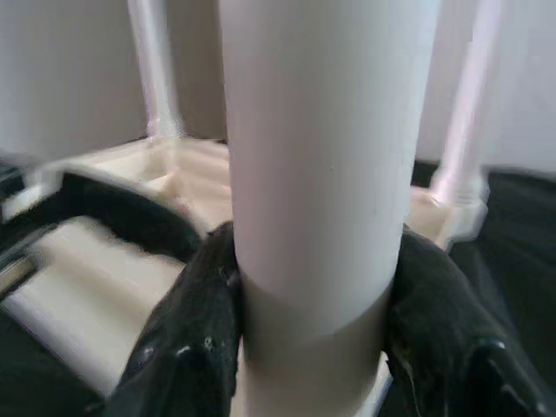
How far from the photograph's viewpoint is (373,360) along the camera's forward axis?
0.250 ft

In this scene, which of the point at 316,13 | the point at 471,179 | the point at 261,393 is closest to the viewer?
the point at 316,13

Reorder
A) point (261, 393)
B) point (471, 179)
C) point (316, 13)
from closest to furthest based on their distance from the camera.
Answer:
point (316, 13), point (261, 393), point (471, 179)

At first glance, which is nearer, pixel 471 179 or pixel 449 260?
pixel 449 260

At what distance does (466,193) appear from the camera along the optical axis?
1.299ft

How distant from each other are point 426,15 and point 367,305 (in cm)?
5.0

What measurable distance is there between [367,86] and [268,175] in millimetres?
21

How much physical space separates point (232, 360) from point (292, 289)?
0.055 feet

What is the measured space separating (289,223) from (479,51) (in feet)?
1.300

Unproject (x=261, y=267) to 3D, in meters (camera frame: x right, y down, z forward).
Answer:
(-0.003, 0.012, 0.066)

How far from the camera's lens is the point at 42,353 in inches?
10.00

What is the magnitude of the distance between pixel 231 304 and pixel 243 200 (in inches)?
0.77

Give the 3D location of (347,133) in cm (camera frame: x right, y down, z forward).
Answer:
(1.1, -1.1, 5.6)

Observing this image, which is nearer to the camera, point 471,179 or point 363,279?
point 363,279

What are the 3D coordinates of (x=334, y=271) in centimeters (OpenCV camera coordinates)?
(1.0, 1.2, 6.2)

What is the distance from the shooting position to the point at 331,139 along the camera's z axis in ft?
0.184

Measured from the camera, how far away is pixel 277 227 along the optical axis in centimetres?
6.2

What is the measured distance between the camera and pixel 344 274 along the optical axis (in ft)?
0.205

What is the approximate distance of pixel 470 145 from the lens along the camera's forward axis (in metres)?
0.383

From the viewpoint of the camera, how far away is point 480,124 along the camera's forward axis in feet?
1.220

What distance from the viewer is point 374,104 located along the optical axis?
5.5cm
